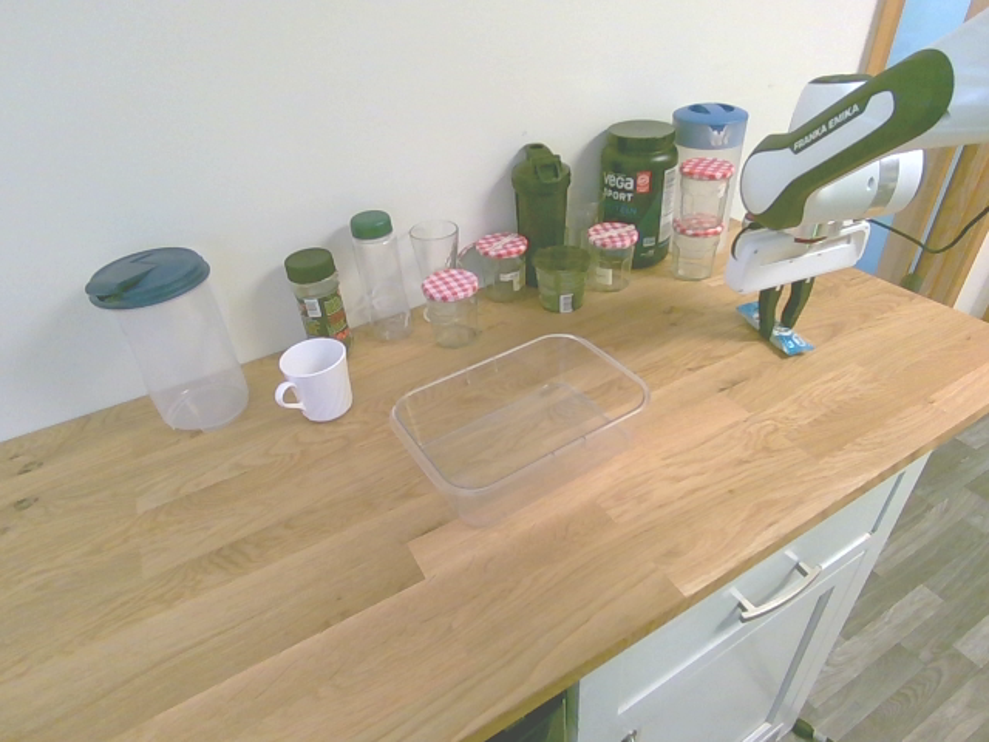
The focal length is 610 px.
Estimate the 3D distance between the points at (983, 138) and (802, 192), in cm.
14.4
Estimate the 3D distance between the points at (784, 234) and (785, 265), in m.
0.047
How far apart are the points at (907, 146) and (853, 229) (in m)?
0.314
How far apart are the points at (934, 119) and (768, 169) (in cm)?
16.8
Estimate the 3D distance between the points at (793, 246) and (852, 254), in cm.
10.5
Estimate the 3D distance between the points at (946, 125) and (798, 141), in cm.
13.4
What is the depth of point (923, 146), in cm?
47.9
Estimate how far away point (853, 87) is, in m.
0.639
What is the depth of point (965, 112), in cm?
43.9
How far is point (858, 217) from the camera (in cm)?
63.7
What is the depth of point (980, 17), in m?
0.431
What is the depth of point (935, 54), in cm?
44.3
